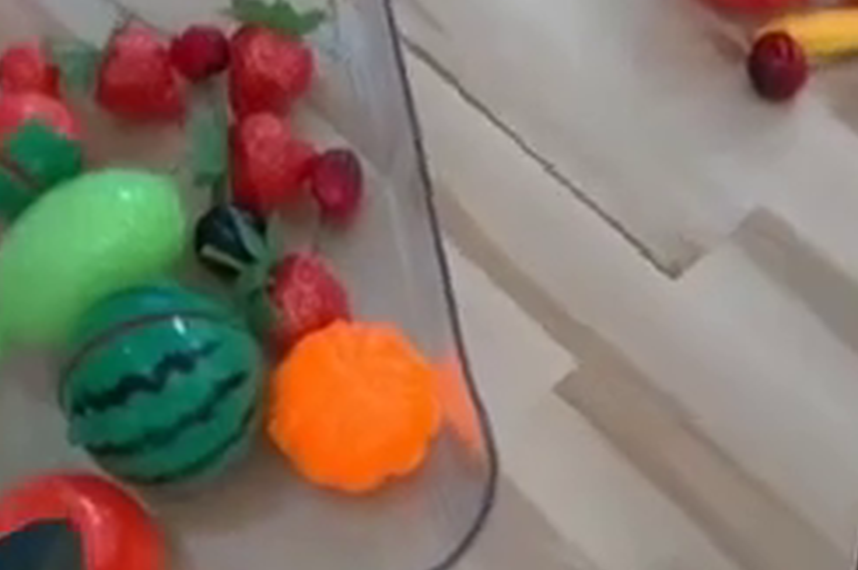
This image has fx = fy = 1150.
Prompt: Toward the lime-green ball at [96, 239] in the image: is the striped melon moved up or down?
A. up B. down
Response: A.

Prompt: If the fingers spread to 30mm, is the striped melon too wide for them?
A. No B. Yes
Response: B.

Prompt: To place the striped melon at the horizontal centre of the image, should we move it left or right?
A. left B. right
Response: B.

